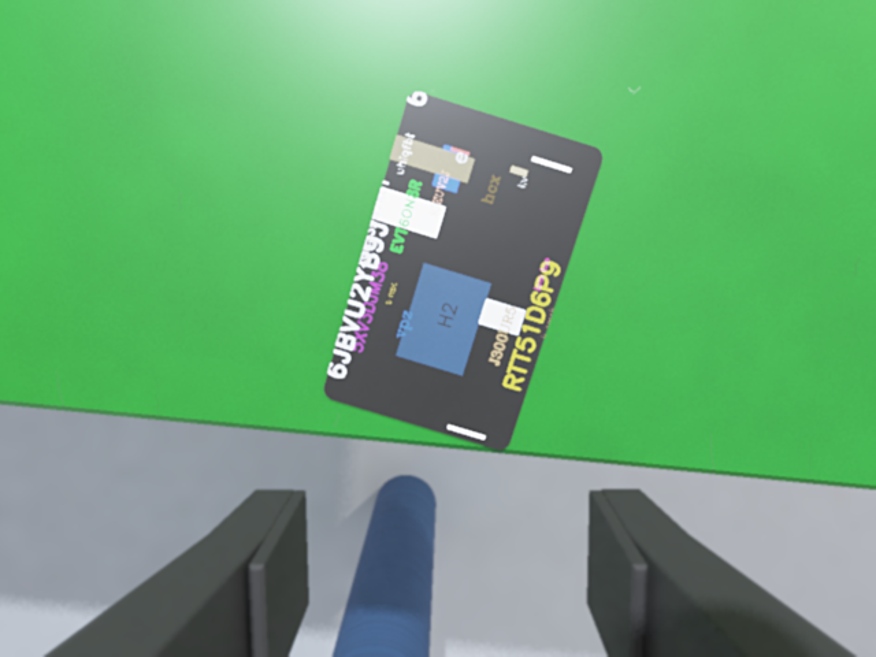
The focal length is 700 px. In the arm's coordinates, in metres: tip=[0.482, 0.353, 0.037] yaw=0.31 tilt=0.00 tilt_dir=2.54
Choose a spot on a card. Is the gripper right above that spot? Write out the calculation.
Card: pixel (461, 270)
Spot straight below the gripper: (447, 426)
Error right in the image ≈ 0.003 m
Error up in the image ≈ 0.043 m
Image right, in the arm's axes = (cos(yaw), sin(yaw)) = (cos(0.31), sin(0.31)) = (0.952, 0.305)
Image up, in the arm's axes = (-sin(yaw), cos(yaw)) = (-0.305, 0.952)
Move = error right × image right + error up × image up = 0.003 × (0.952, 0.305) + 0.043 × (-0.305, 0.952) = (-0.010, 0.042) m
Goal = tip + move = (0.482, 0.353) + (-0.010, 0.042) = (0.472, 0.395) m
Length of the move = √((-0.010)² + 0.042²) = 0.043 m
Lined up (within 0.02 m)? 0.043 ≥ 0.02, so no
